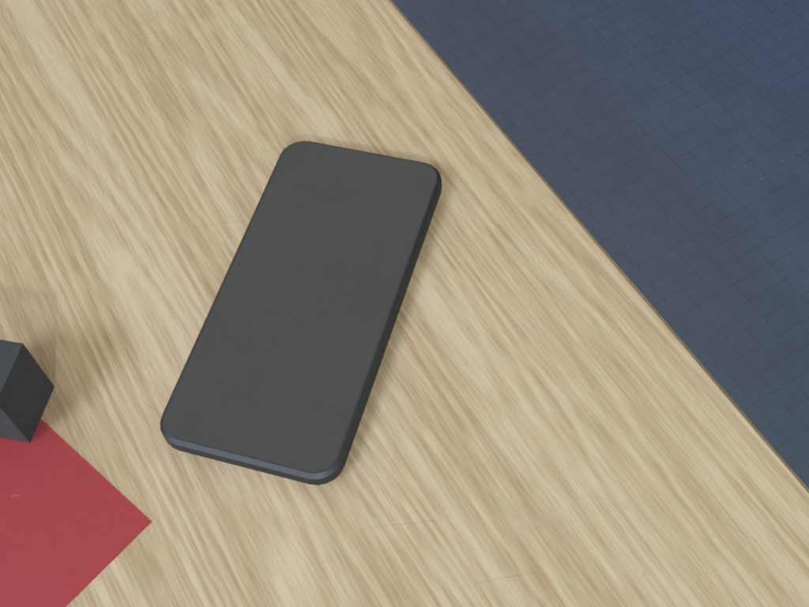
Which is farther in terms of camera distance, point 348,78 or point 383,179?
point 348,78

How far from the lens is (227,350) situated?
41.6 cm

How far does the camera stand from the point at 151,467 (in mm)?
402

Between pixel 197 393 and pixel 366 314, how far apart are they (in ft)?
0.225

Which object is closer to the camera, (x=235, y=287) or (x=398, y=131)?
(x=235, y=287)

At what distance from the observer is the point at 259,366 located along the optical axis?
0.411 meters

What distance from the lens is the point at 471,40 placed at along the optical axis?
5.250ft

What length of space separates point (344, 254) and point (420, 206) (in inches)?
1.45

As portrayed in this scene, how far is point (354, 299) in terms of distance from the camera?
0.424 metres

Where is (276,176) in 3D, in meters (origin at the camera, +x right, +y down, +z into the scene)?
(-0.053, -0.052, 0.458)

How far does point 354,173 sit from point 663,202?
3.383ft

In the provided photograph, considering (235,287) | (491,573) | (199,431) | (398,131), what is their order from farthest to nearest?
(398,131) → (235,287) → (199,431) → (491,573)

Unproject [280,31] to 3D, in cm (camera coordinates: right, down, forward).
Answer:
(-5.7, -12.5, 51.4)

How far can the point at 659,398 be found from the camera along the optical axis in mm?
401

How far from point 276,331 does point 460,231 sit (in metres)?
0.085

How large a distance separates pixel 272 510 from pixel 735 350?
1.010 meters

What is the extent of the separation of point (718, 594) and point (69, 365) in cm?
24.9

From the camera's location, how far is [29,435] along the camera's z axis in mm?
409

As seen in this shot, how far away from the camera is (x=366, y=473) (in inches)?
15.52

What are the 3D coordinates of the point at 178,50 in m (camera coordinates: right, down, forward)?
(-0.103, -0.116, 0.513)

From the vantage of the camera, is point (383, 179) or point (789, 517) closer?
point (789, 517)

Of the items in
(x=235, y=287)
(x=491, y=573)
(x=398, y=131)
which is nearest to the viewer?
(x=491, y=573)

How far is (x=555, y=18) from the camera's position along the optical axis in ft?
5.283
